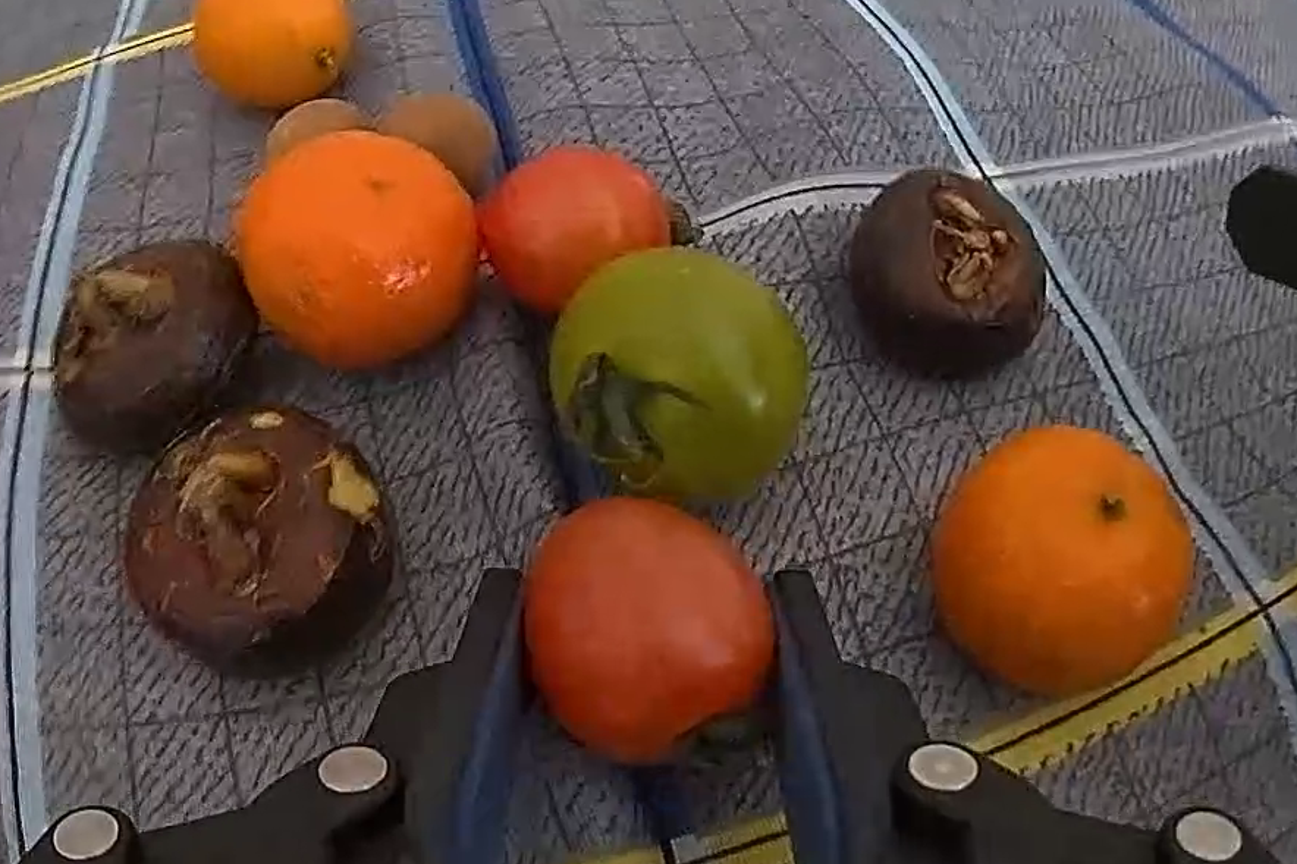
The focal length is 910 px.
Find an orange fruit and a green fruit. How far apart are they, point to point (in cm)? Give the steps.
Orange fruit: pixel (1060, 540), depth: about 10.6 cm
Green fruit: pixel (675, 361), depth: about 11.8 cm
Offset across the image: about 5.4 cm
Depth offset = 11.8 - 10.6 = 1.2 cm
Distance = sqrt(offset across the image^2 + depth offset^2) = sqrt(5.4^2 + 1.2^2) = 5.5 cm
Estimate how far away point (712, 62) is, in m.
0.21
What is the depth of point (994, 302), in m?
0.14
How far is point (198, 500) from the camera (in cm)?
11.2
